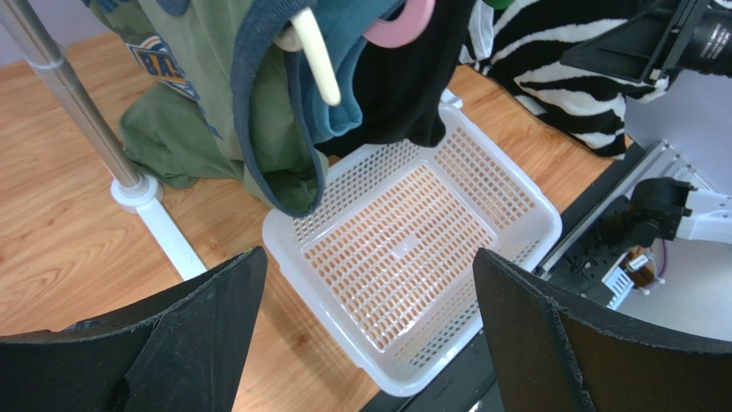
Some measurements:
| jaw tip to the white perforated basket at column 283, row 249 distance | 30.1 cm |
